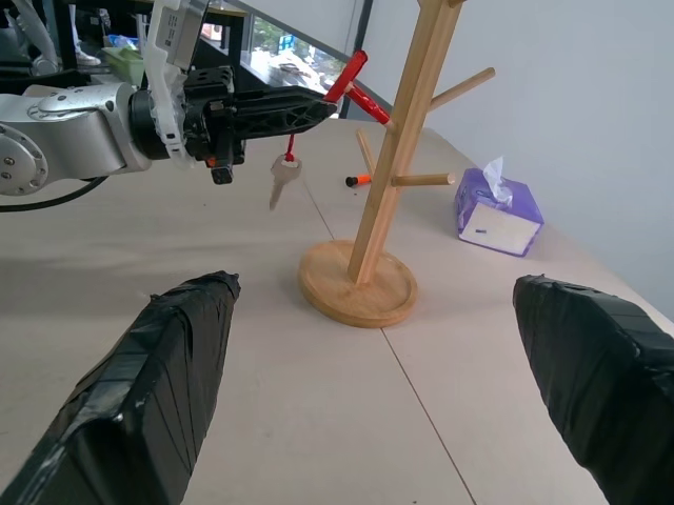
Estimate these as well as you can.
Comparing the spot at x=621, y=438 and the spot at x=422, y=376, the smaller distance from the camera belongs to the spot at x=621, y=438.
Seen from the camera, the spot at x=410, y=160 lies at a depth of 360 mm.
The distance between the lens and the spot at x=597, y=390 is 70 mm.
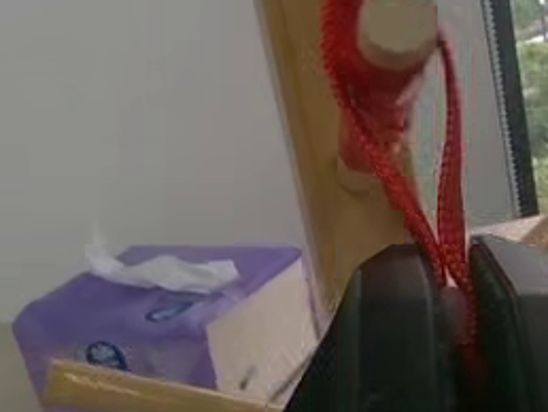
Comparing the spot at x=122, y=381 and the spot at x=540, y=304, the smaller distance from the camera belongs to the spot at x=540, y=304.
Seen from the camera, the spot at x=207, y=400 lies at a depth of 144 mm.
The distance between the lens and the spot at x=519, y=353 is 69 mm.
